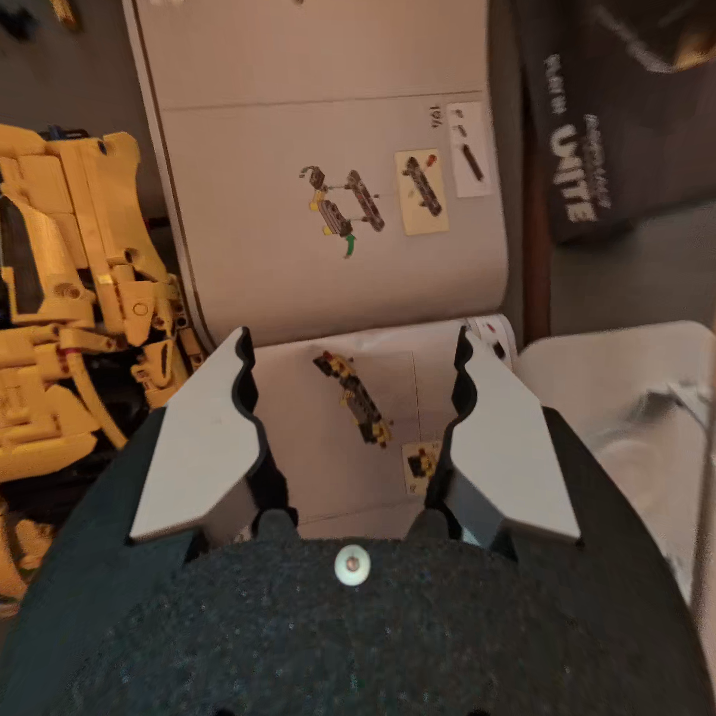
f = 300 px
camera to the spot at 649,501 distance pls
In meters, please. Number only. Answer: 0.23
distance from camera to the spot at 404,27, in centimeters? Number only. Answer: 18
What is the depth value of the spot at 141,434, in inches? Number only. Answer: 3
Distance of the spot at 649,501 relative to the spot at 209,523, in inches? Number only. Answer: 12
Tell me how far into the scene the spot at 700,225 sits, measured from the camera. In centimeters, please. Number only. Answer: 22
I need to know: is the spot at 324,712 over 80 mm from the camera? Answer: No.
